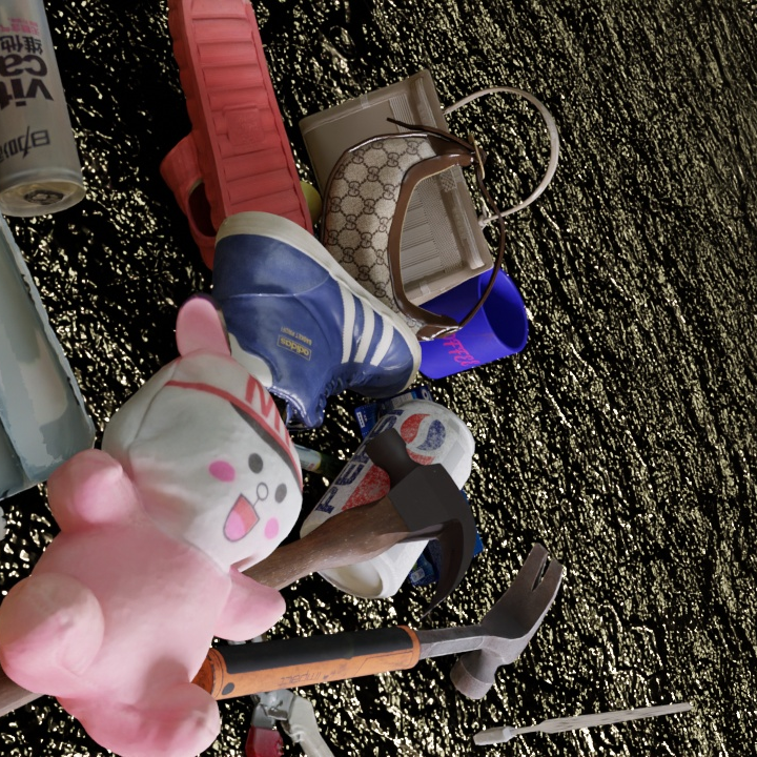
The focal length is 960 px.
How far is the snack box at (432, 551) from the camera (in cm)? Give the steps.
Opposite edges: (378, 400), (438, 578)
Actual span across the line of sight ≈ 15.4 cm
Span in the image = √((438 - 378)² + (578 - 400)²) = 188 px
Distance from the camera = focal length · actual span / span in the image = 960 · 15.4 / 188 = 78.6 cm
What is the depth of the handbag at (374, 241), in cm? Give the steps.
Opposite edges: (421, 126), (421, 340)
Actual span across the line of sight ≈ 16.3 cm
Span in the image = 340 - 126 = 214 px
Distance from the camera = focal length · actual span / span in the image = 960 · 16.3 / 214 = 73.1 cm
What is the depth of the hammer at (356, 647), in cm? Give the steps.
Opposite edges: (196, 685), (564, 566)
Actual span across the line of sight ≈ 25.6 cm
Span in the image = √((564 - 196)² + (685 - 566)²) = 387 px
Distance from the camera = focal length · actual span / span in the image = 960 · 25.6 / 387 = 63.5 cm
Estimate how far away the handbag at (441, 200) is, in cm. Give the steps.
Opposite edges: (323, 188), (512, 88)
Actual span across the line of sight ≈ 17.0 cm
Span in the image = √((512 - 323)² + (188 - 88)²) = 214 px
Distance from the camera = focal length · actual span / span in the image = 960 · 17.0 / 214 = 76.3 cm
